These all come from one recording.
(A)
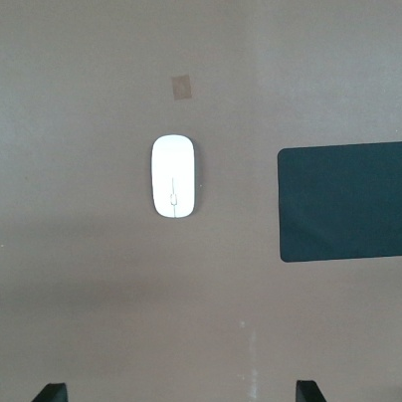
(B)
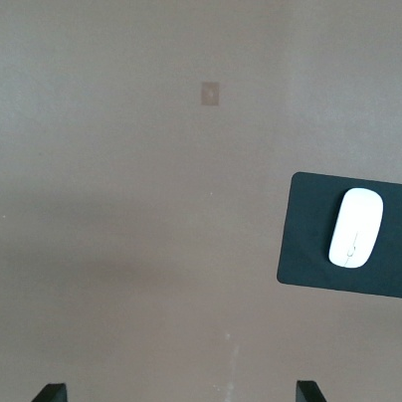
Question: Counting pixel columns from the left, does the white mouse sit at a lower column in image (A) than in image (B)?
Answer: yes

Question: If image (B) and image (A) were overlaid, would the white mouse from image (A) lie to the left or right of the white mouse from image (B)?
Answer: left

